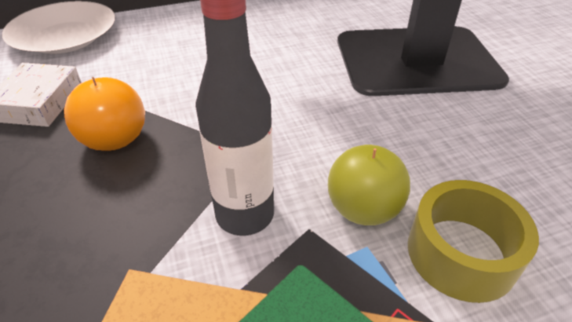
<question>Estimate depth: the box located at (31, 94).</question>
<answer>about 533mm</answer>
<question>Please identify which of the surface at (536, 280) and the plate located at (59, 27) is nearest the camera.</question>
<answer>the surface at (536, 280)</answer>
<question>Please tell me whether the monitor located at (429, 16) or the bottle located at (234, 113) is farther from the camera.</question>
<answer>the monitor</answer>
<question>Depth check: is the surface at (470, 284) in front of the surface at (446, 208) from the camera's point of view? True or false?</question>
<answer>true</answer>
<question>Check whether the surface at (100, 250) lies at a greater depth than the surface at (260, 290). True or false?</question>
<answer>true</answer>
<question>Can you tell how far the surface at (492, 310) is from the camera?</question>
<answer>about 365mm</answer>
